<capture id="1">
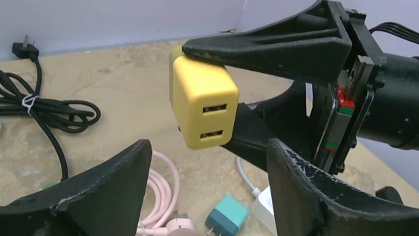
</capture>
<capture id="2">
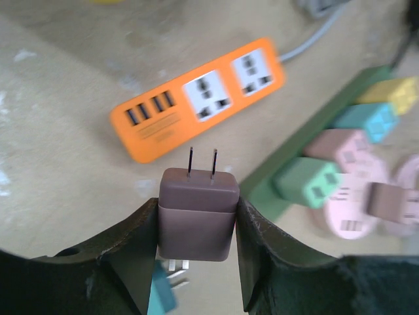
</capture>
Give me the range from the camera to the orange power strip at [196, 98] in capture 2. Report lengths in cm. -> 21.0 centimetres
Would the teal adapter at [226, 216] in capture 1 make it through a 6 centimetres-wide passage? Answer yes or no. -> Yes
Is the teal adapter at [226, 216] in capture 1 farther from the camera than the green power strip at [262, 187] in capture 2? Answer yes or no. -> Yes
